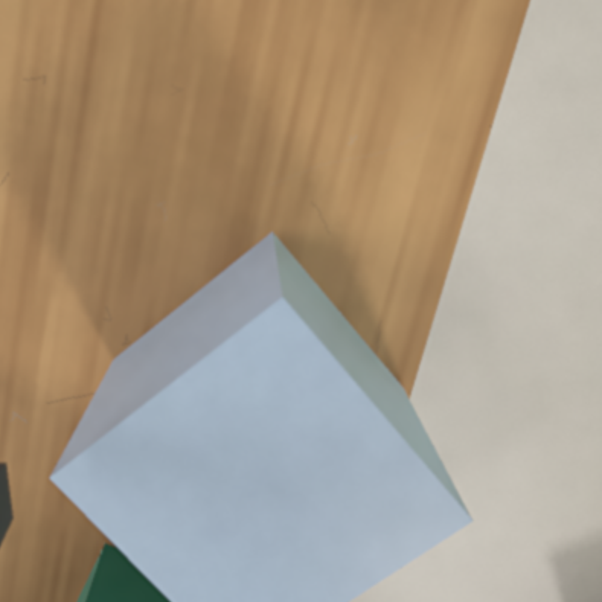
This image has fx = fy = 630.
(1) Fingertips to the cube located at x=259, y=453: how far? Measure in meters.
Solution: Approx. 0.015 meters.
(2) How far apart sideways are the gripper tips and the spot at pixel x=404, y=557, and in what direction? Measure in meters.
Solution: 0.018 meters to the right.
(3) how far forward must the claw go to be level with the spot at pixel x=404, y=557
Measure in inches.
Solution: Approx. 0.5 inches.
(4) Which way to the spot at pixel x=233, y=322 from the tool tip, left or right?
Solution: Left.
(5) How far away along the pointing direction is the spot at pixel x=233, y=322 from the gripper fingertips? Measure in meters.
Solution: Approx. 0.019 meters.
